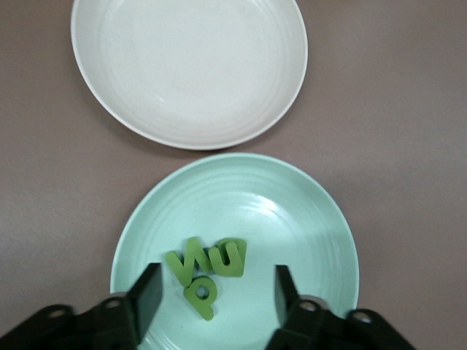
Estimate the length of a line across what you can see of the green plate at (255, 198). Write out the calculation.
Physical size ≈ 19.3 cm
Edges: (116, 251), (355, 251)
Apparent size = 355 - 116 = 239 px
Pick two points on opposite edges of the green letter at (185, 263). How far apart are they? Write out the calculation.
Physical size ≈ 2.9 cm
Edges: (173, 272), (204, 251)
Apparent size = sqrt((204 - 173)^2 + (272 - 251)^2) = 37 px
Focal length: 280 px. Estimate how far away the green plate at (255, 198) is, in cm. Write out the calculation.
Distance from the camera = focal length * physical size / apparent size = 280 * 19.3 / 239 = 22.6 cm
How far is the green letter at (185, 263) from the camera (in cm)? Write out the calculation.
Distance from the camera = focal length * physical size / apparent size = 280 * 2.9 / 37 = 21.9 cm
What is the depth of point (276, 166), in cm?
23.9
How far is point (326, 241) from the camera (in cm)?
24.8
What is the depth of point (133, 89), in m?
0.242
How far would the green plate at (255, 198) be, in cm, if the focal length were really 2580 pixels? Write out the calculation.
Distance from the camera = focal length * physical size / apparent size = 2580 * 19.3 / 239 = 208.3 cm
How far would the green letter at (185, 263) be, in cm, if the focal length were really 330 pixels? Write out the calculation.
Distance from the camera = focal length * physical size / apparent size = 330 * 2.9 / 37 = 25.9 cm
